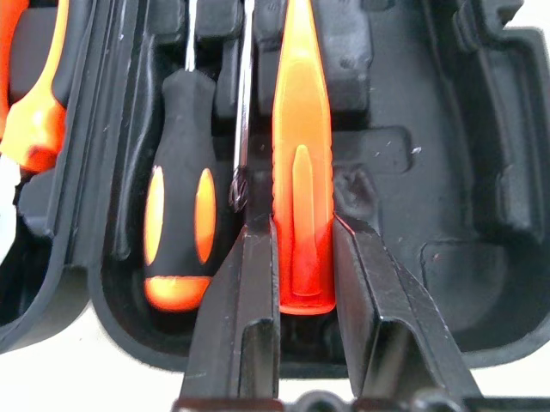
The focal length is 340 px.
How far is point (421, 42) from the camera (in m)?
0.133
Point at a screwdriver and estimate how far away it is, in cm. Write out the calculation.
Location: (302, 133)
Opposite edges: (273, 157), (331, 157)
Apparent span = 331 − 273 = 58 px
Real span ≈ 1.6 cm
Distance from the camera = focal length × real span ÷ apparent span = 340 × 1.6 ÷ 58 = 9.4 cm
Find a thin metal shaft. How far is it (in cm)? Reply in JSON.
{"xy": [237, 193], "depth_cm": 10.7}
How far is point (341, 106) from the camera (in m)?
0.115
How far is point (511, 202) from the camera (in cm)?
10.6
